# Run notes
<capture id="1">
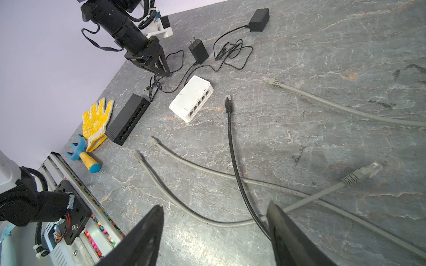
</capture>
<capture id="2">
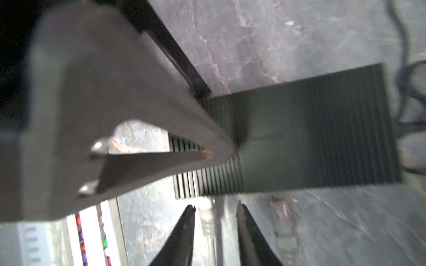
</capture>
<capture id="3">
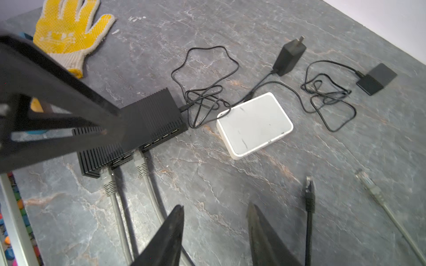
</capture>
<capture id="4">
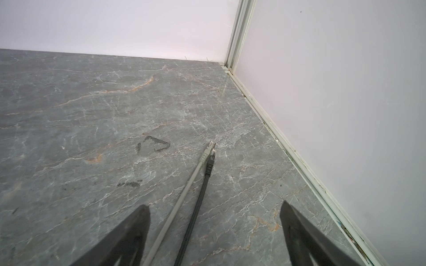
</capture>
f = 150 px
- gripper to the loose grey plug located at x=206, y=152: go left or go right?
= left
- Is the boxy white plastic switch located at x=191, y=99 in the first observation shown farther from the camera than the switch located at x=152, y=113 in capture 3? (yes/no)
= yes
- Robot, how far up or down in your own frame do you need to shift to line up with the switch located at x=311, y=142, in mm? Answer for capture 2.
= up by 38
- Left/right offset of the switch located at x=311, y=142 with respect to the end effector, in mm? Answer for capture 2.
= right by 61
